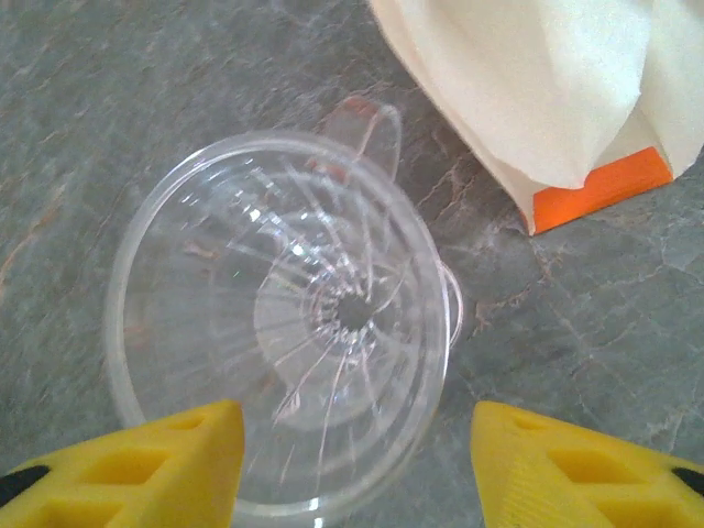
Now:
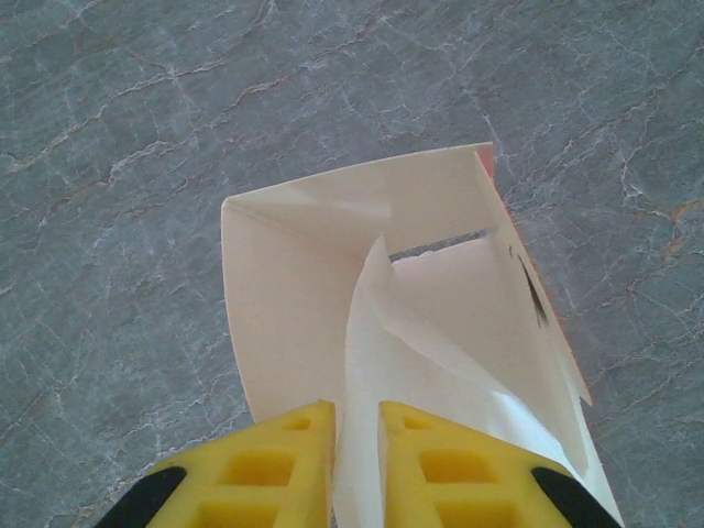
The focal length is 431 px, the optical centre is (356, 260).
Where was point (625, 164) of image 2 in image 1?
out of view
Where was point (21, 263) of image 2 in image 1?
[92, 85]
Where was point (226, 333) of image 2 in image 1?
[276, 88]
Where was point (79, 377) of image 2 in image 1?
[151, 167]
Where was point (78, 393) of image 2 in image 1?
[152, 180]
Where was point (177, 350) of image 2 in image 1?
[232, 117]
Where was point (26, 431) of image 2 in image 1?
[115, 224]
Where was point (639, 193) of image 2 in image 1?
out of view
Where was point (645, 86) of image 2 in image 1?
out of view
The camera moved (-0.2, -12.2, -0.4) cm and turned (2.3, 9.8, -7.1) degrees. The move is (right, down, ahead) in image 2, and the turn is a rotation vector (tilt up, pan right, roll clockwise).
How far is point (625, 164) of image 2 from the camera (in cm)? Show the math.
In image 1: out of view, so can't triangulate
Depth by eye ≈ 19.5 cm
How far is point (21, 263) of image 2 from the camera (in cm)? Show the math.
In image 1: (92, 85)
Lens distortion: small
With the camera's turn undone = (92, 85) rotated by (-2.3, -9.8, 7.1) degrees = (11, 45)
Shift in y = 45 - 263 = -218 px
Pixels from centre = 45 - 260 = -215 px
Depth = (focal length * move down - pixels from centre * move ahead) / shift = (431 * (-12.2) - (-215) * (-0.4)) / (-218) = (-5258.2 - 86) / (-218) = -5344.2 / (-218) = 24.5 cm
